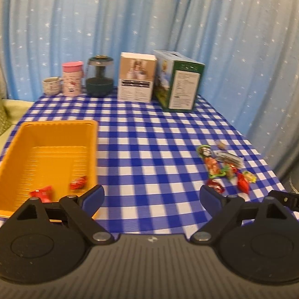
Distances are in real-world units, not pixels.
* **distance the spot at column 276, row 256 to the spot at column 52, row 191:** 37 cm
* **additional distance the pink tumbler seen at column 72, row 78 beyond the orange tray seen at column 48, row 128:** 23 cm
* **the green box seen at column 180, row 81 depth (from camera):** 58 cm
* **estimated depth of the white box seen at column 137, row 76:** 62 cm
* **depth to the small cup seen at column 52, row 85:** 62 cm
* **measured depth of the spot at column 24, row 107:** 93 cm
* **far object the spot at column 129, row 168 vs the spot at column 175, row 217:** The spot at column 129, row 168
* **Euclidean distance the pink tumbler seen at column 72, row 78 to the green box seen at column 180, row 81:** 44 cm
